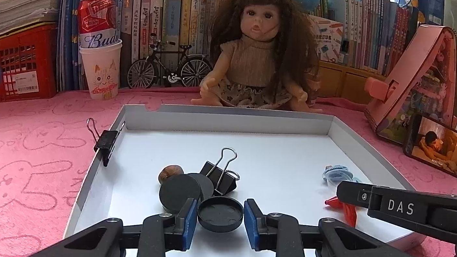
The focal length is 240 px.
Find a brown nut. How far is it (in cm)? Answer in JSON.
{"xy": [169, 173], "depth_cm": 20.2}
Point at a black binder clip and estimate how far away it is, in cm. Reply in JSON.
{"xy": [219, 176], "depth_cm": 21.1}
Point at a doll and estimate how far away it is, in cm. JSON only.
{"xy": [255, 61], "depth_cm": 38.8}
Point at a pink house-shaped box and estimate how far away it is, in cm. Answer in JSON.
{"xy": [417, 81], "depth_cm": 30.6}
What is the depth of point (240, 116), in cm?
31.4
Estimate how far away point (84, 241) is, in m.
0.077
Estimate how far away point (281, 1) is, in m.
0.324
